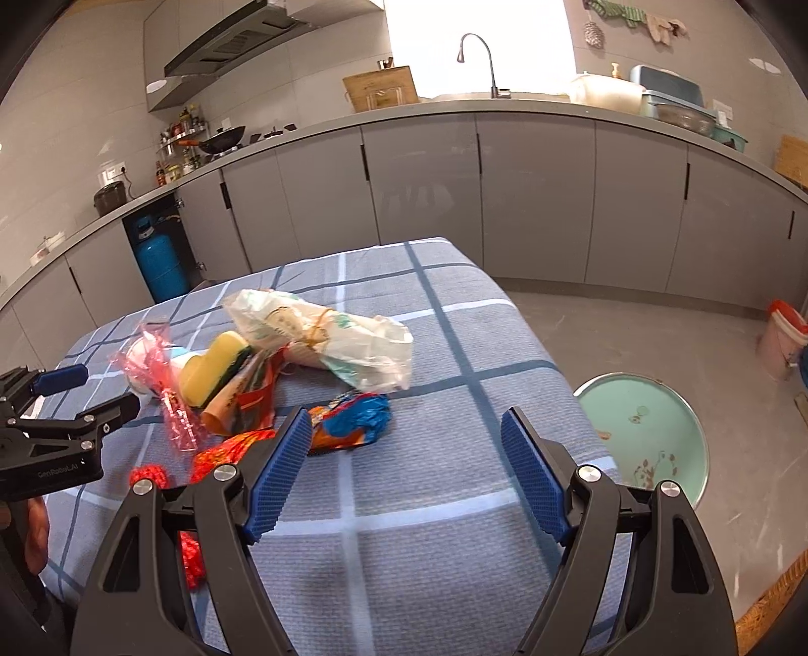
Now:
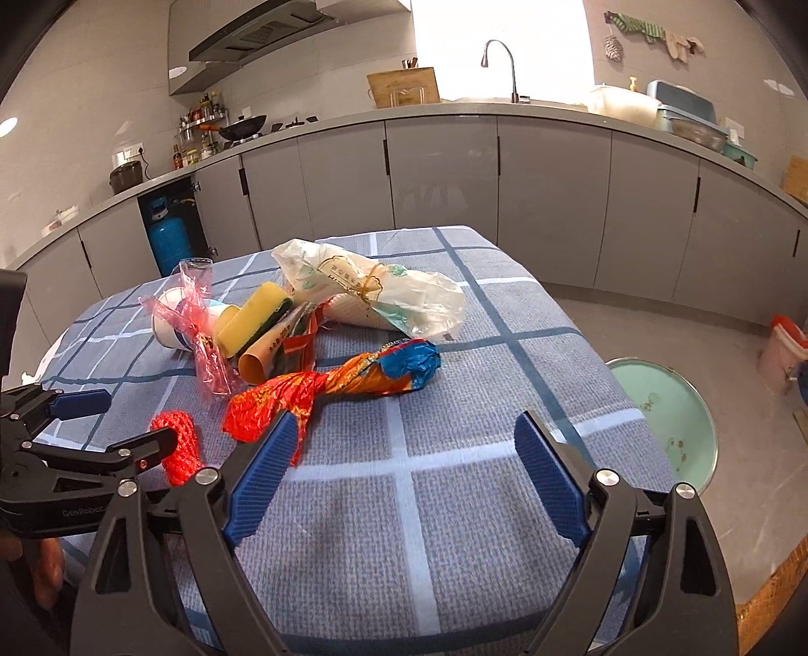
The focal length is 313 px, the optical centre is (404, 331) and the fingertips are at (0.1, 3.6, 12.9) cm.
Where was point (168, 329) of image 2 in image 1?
[139, 382]
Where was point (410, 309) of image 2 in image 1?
[356, 363]
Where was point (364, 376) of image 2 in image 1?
[315, 434]
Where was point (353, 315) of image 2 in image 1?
[311, 359]
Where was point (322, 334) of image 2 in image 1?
[282, 380]
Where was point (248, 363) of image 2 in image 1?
[210, 419]
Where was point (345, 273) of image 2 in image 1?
[292, 325]
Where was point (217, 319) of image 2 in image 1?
[181, 371]
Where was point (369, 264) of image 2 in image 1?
[317, 312]
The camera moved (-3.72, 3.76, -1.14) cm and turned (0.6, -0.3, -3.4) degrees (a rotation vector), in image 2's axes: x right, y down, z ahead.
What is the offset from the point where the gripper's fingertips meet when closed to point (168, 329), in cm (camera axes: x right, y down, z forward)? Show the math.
Same point in image 1: (139, 382)
Lens distortion: too large to triangulate
Depth ≈ 23.8 cm
Right of the camera ≈ -22.7 cm
Down from the camera ≈ -0.2 cm
Offset = (right, down, depth) − fingertips = (-22.7, -0.2, 23.8) − (0.1, 3.6, 12.9) = (-22.8, -3.8, 10.9) cm
If I closed now, would that point be between the fingertips? no
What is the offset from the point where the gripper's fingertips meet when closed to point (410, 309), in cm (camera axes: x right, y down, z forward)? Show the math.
Same point in image 1: (356, 363)
Lens distortion: small
Without the rotation = (356, 363) rotated by (-0.6, 0.3, 3.4) degrees = (356, 363)
Parallax in x = 356 − 410 = -54 px
Pixels from centre = 356 − 404 = -48 px
Depth = (focal length × move right − pixels from centre × move ahead) ÷ parallax = (313 × (-3.72) − (-48) × (-1.14)) ÷ (-54) = (-1164.36 − 54.72) ÷ (-54) = -1219.08 ÷ (-54) = 22.6 cm
Right of the camera = (x − centre x) × depth ÷ focal length = (410 − 404) × 22.6 ÷ 313 = 0.4 cm
Down from the camera = (y − centre y) × depth ÷ focal length = (309 − 331) × 22.6 ÷ 313 = -1.6 cm
Offset = (right, down, depth) − fingertips = (0.4, -1.6, 22.6) − (0.1, 3.6, 12.9) = (0.3, -5.2, 9.7) cm
If I closed now, would that point be between the fingertips? no
